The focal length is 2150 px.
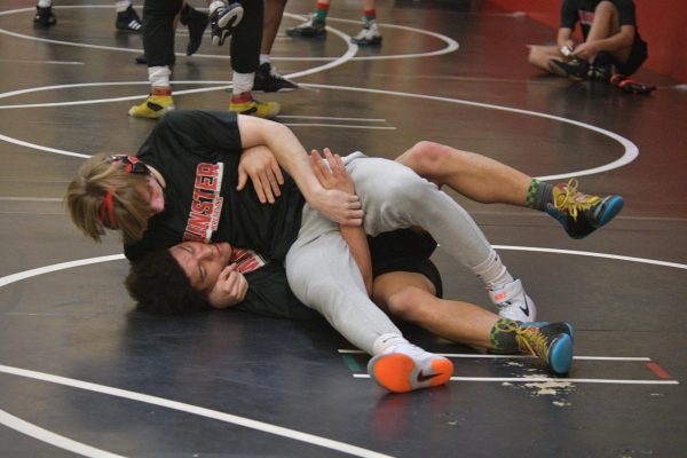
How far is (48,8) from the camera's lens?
56.7 ft

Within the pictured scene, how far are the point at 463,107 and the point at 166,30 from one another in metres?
2.39

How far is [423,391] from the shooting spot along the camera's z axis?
5765mm

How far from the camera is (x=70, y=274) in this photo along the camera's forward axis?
7250mm

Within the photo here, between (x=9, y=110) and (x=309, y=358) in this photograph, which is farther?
(x=9, y=110)

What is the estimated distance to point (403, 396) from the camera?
568 cm

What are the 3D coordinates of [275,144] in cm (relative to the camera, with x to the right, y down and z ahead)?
(-21, -26, 669)

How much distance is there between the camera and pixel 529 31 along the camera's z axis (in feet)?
65.7

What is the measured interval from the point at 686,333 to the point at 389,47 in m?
10.9

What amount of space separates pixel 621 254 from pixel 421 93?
5.94 meters

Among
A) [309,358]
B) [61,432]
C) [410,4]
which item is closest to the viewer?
[61,432]

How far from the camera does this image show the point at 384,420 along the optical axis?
541cm

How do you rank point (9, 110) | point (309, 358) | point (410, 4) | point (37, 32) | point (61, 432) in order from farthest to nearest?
point (410, 4), point (37, 32), point (9, 110), point (309, 358), point (61, 432)

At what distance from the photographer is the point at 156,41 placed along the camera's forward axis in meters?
11.7

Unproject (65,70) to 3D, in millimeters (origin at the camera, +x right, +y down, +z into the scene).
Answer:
(-1820, -1039, 14065)

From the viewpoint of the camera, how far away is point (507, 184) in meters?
6.90

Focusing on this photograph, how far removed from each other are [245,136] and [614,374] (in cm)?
145

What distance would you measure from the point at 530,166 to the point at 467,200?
4.31ft

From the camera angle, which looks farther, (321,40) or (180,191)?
(321,40)

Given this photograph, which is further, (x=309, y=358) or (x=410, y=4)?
(x=410, y=4)

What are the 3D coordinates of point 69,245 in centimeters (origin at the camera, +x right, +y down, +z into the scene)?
(-100, 6, 780)

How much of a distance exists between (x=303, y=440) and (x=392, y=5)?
17.7 m

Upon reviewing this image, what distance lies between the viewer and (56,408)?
17.8 feet
